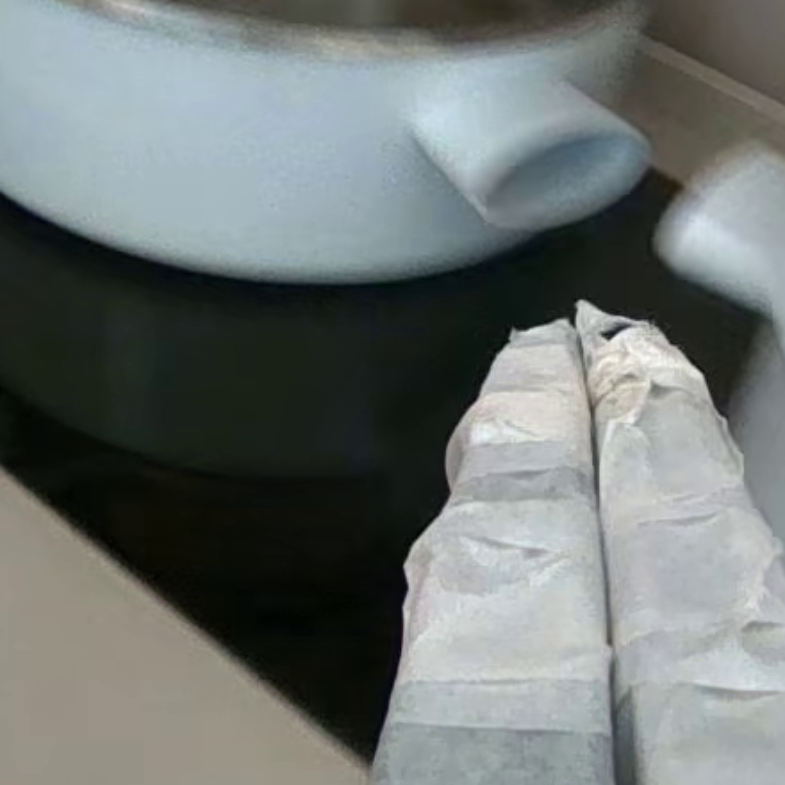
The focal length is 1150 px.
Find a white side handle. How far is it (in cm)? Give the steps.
Position in the image: (537, 152)
Edge pixels: (487, 88), (591, 212)
Span in the image = √((591 - 487)² + (212 - 88)²) = 162 px
Physical span ≈ 5.9 cm
Distance from the camera = focal length · physical span / span in the image = 1150 · 5.9 / 162 = 41.9 cm
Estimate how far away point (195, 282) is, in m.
0.452
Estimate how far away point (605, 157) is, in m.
0.423
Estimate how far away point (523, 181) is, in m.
0.412
